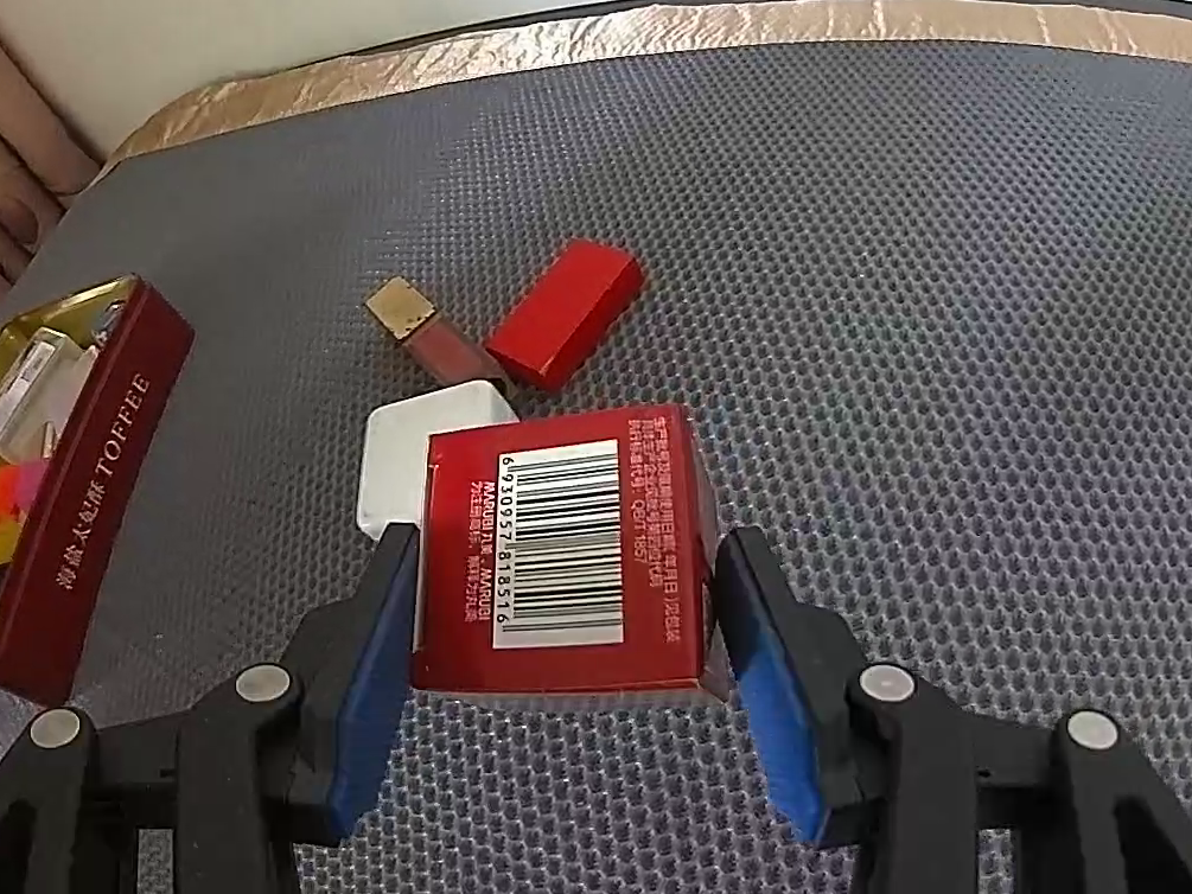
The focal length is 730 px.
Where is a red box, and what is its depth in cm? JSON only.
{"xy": [567, 534], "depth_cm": 10.2}
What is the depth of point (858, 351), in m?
0.23
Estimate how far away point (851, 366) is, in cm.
22.3
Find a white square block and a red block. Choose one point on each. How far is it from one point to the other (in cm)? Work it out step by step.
White square block: at (396, 427), depth: about 23.8 cm
Red block: at (548, 336), depth: about 25.7 cm
Gap across the image: about 5.8 cm
Depth gap = 25.7 - 23.8 = 1.9 cm
Straight-line distance = sqrt(gap across the image^2 + depth gap^2) = sqrt(5.8^2 + 1.9^2) = 6.1 cm
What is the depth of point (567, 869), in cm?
16.2
